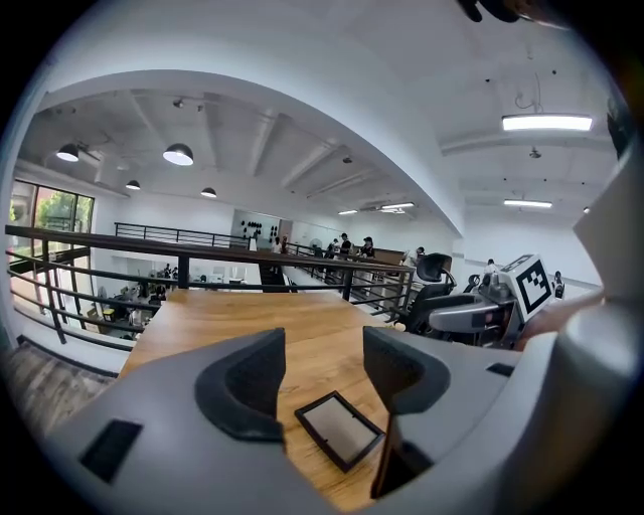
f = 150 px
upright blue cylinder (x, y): Upright blue cylinder not visible.
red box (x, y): Not visible.
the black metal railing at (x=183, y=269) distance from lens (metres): 0.71
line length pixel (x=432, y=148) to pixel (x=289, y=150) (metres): 3.40
